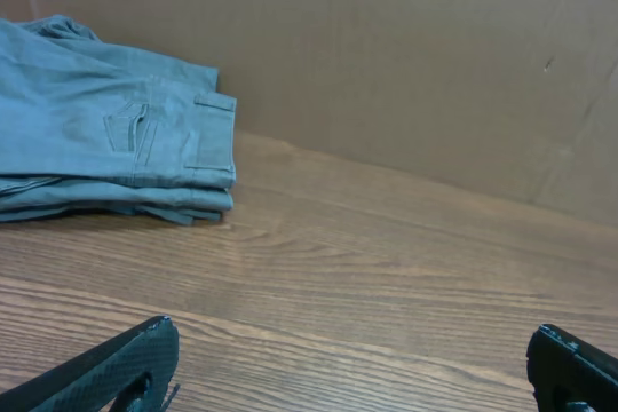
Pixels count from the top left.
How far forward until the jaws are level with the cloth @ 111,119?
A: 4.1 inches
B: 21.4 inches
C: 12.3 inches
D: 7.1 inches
C
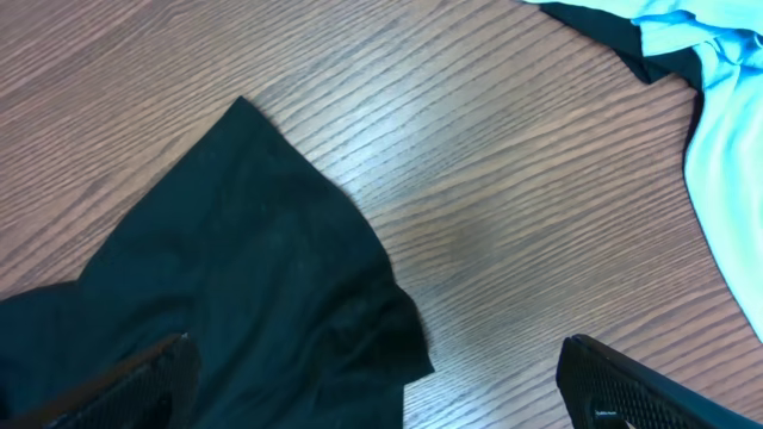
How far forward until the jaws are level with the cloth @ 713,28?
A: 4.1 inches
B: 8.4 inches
B
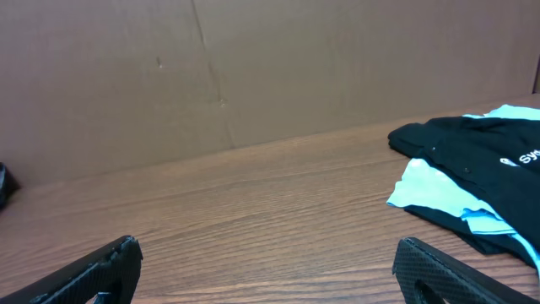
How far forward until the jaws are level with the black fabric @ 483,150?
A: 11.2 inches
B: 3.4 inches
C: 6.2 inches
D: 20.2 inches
A
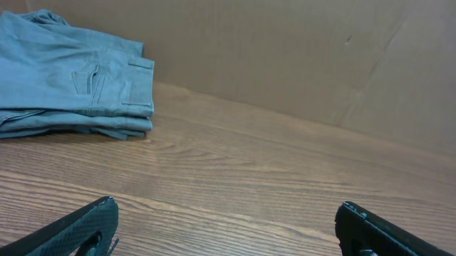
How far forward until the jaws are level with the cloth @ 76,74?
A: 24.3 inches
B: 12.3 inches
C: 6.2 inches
B
